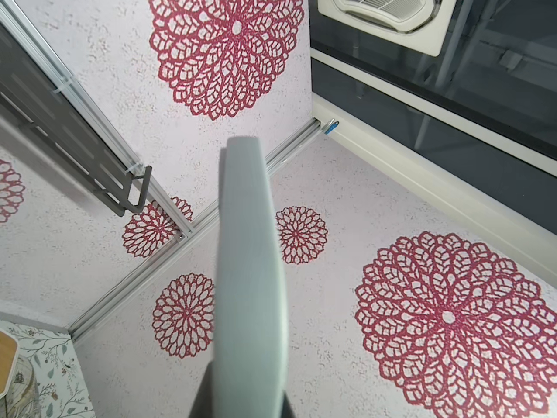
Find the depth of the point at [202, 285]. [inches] 31.9 in from the camera.
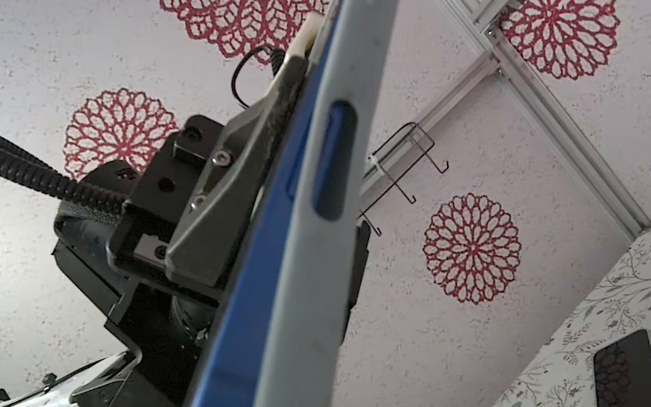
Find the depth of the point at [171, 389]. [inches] 10.9 in from the camera.
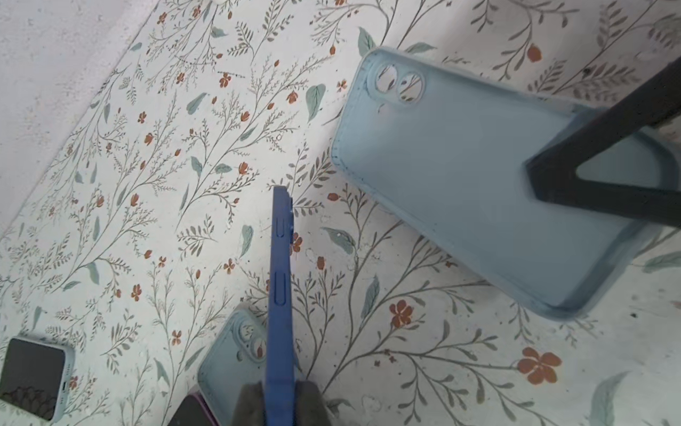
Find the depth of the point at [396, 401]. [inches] 9.3 in from the camera.
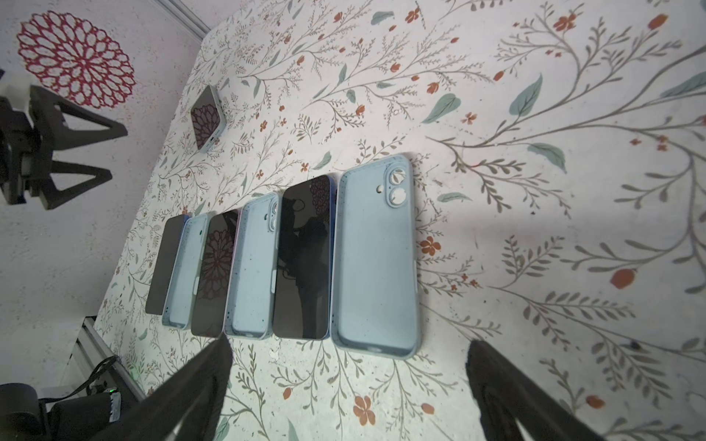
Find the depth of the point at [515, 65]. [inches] 7.6 in from the camera.
